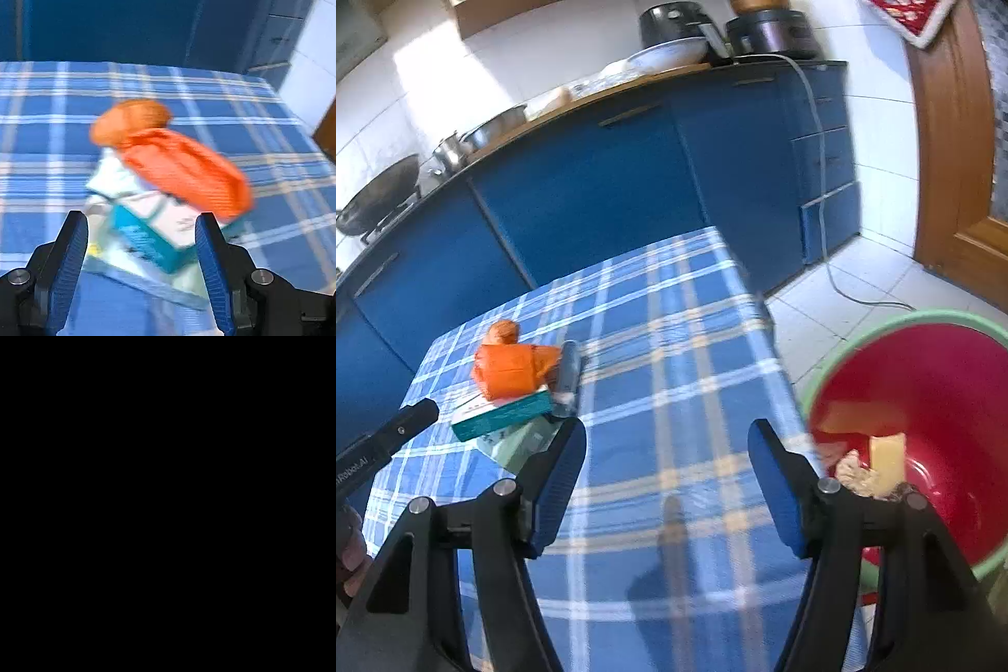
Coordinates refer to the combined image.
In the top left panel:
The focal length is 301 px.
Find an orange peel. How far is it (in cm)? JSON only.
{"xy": [131, 120], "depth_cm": 21.9}
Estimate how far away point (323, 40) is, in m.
1.150
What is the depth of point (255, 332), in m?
0.062
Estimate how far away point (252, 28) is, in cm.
95.2
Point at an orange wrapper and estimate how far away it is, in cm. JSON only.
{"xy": [184, 171], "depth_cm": 17.8}
